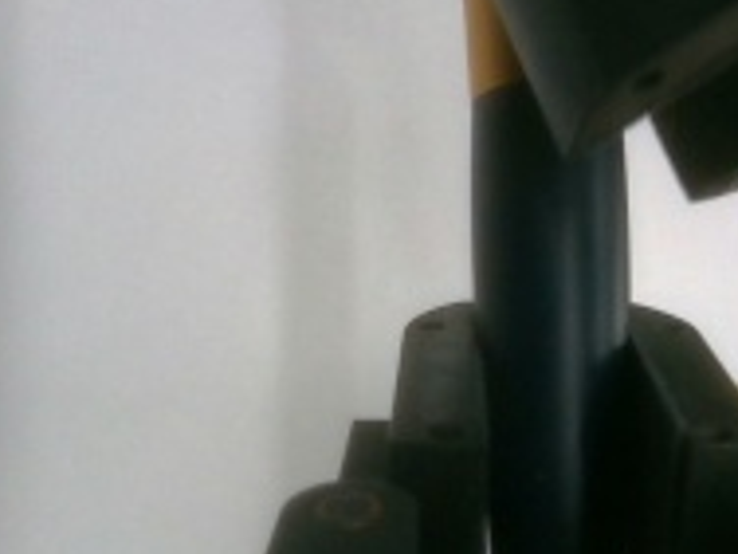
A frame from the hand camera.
Q1. Along the viewing direction, how far away is the dark handle at (547, 335), in cm?
A1. 8.2 centimetres

Q2. I'm trying to figure out if the spot at pixel (229, 202) or the spot at pixel (433, 497) is closer to the camera. Which?
A2. the spot at pixel (433, 497)

Q3. Less than 33 centimetres from the camera: is that where the spot at pixel (182, 461) is?
A3. yes

Q4. quick q: the spot at pixel (304, 524) under 9 centimetres from the cam?
A4. yes

Q5. Estimate the distance from the camera to the spot at pixel (594, 453). I need it in cm.
A5. 8.3 centimetres

Q6. Find the depth of the spot at pixel (292, 343). I need it in cm.
A6. 20.7 centimetres

